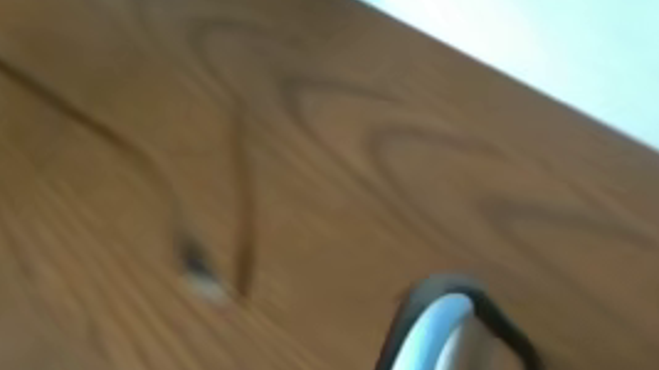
the depth at the spot at (146, 292)? -> about 55.1 cm
distance from camera to the spot at (539, 11)? -> about 54.9 cm
Which is the more faraway one, the spot at (524, 136) or the spot at (526, 341)? -> the spot at (524, 136)
Can you tell if the spot at (512, 279) is more than 100 cm away from the camera? -> no
camera to the spot at (208, 257) distance pls -> about 56.0 cm
the depth at the spot at (418, 245)? -> about 54.1 cm
